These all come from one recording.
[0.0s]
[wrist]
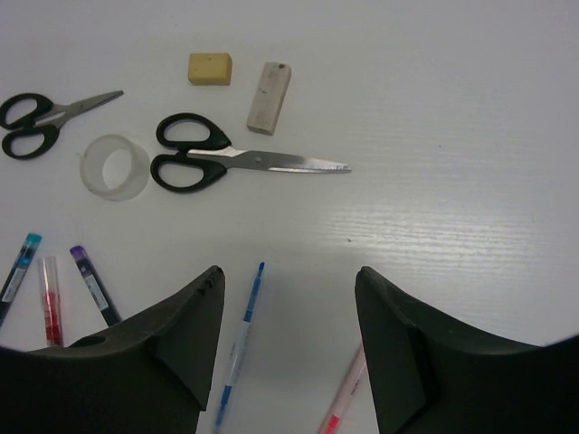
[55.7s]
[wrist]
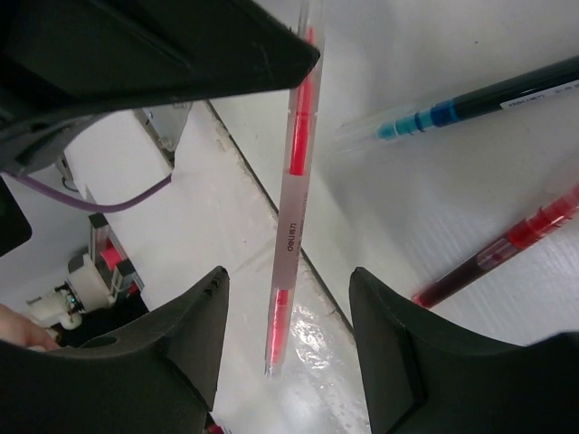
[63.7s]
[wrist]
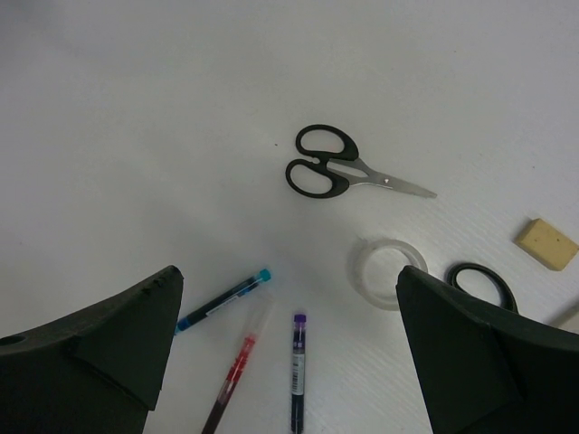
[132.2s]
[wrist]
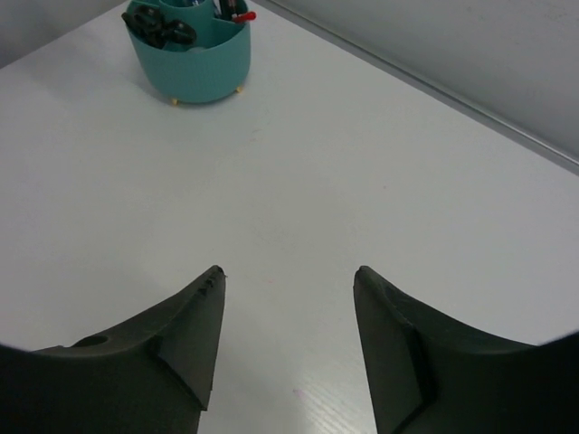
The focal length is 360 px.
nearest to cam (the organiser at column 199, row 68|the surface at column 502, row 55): The organiser at column 199, row 68
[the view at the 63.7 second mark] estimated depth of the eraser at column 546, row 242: 242 mm
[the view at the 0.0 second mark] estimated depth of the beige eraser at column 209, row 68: 280 mm
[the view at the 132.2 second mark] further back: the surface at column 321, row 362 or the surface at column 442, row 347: The surface at column 321, row 362
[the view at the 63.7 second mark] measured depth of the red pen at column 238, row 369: 272 mm
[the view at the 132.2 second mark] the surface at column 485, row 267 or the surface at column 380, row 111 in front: The surface at column 485, row 267
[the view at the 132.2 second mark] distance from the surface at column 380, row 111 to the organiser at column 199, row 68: 248 mm
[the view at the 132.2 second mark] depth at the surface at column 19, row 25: 550 mm
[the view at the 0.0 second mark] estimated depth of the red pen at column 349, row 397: 248 mm
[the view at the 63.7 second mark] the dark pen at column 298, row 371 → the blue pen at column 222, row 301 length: 78 mm
